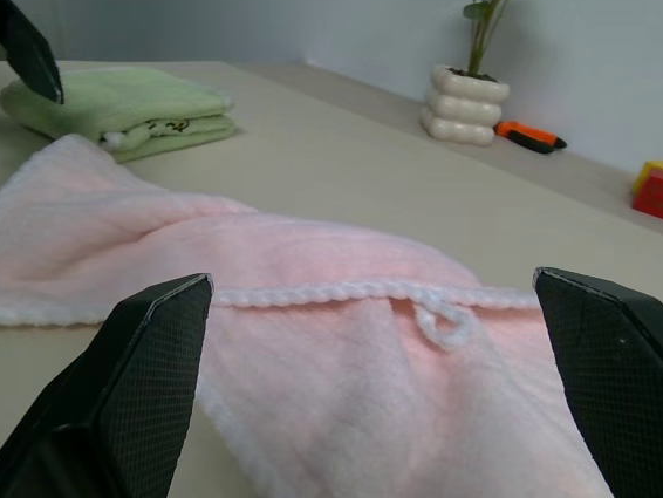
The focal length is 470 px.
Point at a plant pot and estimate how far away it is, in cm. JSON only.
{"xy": [462, 111], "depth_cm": 58.7}
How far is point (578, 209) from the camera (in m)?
0.462
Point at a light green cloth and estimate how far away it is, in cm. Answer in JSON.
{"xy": [141, 111], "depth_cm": 37.2}
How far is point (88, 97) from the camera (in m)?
0.376
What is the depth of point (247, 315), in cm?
23.3
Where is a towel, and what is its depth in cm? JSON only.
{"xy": [383, 391], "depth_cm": 19.8}
